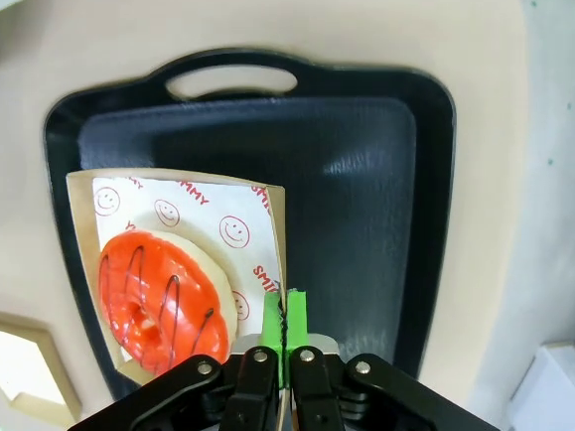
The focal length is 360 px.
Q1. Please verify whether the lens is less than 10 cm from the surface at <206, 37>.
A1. no

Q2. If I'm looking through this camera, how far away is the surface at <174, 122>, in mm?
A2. 238 mm

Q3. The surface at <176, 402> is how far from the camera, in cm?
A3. 8.3 cm

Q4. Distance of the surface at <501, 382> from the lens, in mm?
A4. 1419 mm

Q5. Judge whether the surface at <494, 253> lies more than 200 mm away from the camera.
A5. yes

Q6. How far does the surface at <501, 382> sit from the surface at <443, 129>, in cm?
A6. 176.9 cm

